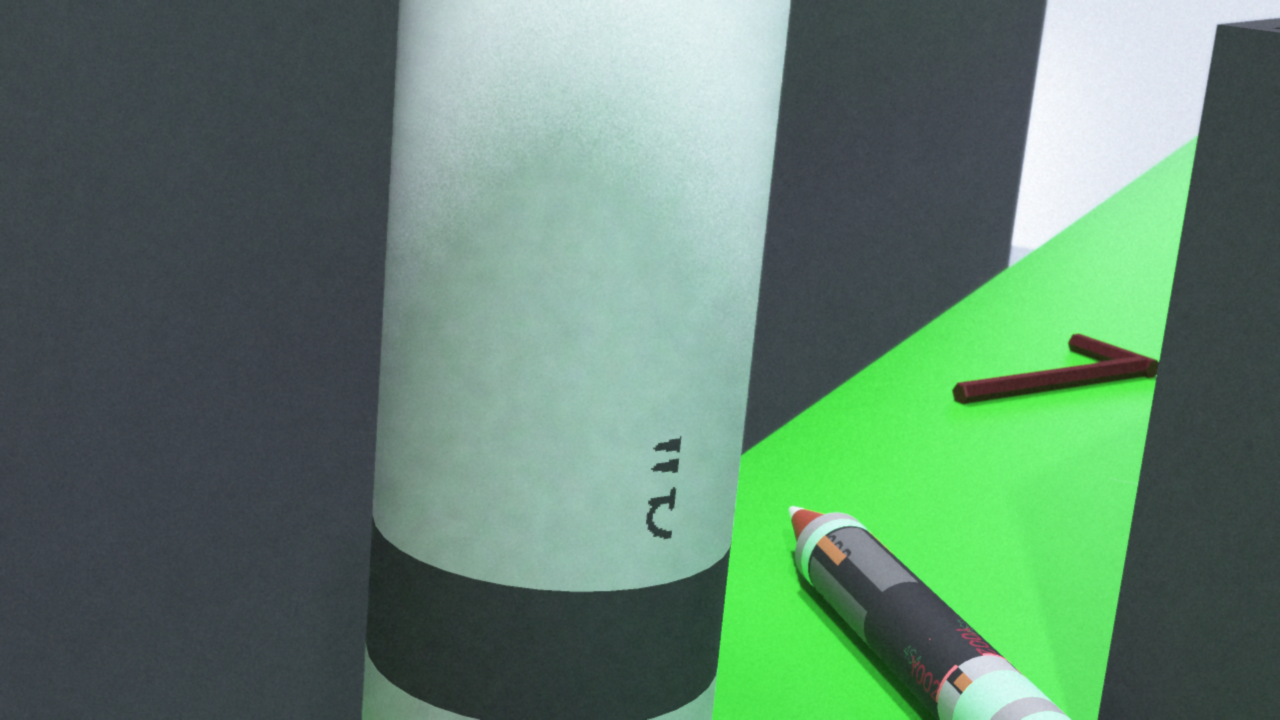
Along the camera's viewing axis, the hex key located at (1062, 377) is 52 centimetres out.
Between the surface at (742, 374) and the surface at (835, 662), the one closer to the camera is the surface at (742, 374).
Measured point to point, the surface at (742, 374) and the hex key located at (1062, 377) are 28 centimetres apart.
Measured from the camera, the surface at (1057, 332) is 58 centimetres away.
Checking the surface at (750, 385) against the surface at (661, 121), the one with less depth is the surface at (661, 121).
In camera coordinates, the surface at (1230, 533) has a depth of 27 centimetres.
